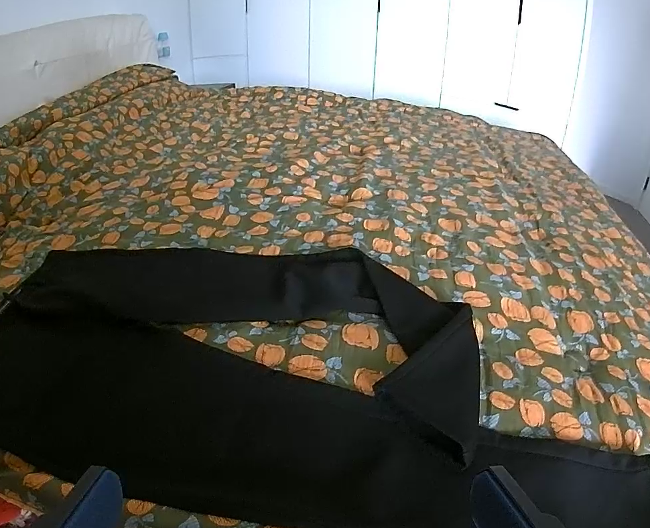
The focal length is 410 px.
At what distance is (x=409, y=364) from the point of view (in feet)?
1.435

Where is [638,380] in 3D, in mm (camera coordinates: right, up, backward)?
(459, -136, -455)

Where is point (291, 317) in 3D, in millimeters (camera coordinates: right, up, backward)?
(-43, -69, -523)

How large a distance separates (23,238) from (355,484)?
84.4 centimetres

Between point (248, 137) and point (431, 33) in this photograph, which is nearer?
point (248, 137)

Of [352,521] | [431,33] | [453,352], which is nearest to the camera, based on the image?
[352,521]

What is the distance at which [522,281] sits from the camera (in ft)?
2.088

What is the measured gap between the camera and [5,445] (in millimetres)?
327

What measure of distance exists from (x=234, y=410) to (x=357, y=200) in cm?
56.3

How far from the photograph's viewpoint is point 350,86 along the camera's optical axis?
7.822ft

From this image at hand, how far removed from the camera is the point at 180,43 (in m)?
2.284

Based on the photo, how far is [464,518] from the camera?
284mm

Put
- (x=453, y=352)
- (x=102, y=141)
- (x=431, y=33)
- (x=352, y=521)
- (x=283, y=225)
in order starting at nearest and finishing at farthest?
(x=352, y=521) → (x=453, y=352) → (x=283, y=225) → (x=102, y=141) → (x=431, y=33)

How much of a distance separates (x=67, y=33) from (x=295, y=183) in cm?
120.1

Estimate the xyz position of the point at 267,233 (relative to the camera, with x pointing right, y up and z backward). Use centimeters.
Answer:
(-9.9, 5.5, -72.3)

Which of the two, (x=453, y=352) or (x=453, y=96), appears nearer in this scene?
(x=453, y=352)

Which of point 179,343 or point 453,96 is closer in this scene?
point 179,343

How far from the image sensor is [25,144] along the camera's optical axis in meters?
0.939

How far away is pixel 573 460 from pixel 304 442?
0.954ft

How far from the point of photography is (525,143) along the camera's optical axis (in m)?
1.476

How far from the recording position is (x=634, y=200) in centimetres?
255.7

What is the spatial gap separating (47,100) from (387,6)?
183.4 centimetres

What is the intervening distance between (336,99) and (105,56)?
99.7cm
